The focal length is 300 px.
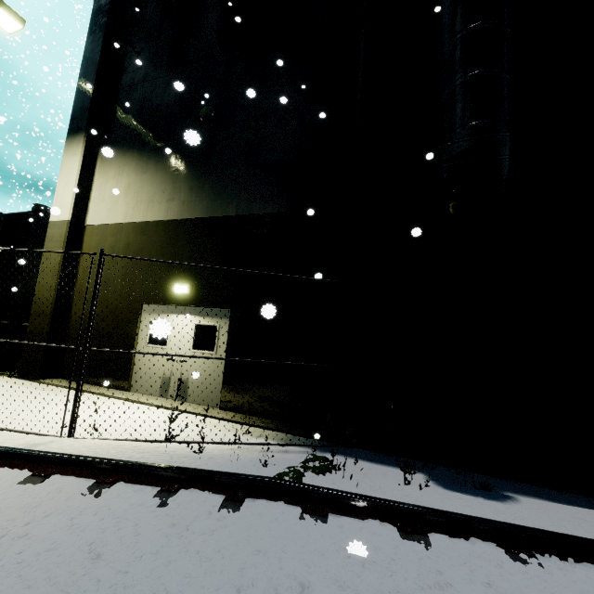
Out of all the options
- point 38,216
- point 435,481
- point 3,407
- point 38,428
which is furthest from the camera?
point 38,216

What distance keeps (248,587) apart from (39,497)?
7.56 feet

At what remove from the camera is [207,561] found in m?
2.24

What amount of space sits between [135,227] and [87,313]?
3.06m

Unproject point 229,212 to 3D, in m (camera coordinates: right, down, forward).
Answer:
(-1.82, -2.30, 8.04)

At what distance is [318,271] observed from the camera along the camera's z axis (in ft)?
22.7

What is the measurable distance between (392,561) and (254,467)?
6.53ft

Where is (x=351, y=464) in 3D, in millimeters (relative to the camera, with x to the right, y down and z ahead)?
(890, 2748, 4871)

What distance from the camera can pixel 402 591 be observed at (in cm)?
214

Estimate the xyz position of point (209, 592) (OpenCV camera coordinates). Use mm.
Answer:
(-586, 1975, 1984)

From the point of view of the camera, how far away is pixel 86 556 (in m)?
2.19

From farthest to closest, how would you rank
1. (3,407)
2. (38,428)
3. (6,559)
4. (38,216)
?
(38,216) → (3,407) → (38,428) → (6,559)

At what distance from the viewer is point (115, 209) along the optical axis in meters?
9.56

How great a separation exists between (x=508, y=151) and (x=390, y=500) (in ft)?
16.2

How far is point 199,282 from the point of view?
26.3 feet

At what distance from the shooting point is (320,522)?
2816 millimetres

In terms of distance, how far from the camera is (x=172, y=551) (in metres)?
2.31

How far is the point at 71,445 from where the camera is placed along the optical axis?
13.9 feet

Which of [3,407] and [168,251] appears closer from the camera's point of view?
[3,407]

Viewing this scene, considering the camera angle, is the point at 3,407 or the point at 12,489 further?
the point at 3,407

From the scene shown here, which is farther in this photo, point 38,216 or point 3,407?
point 38,216

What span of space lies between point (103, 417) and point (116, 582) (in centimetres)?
510

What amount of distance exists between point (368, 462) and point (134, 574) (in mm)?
3847
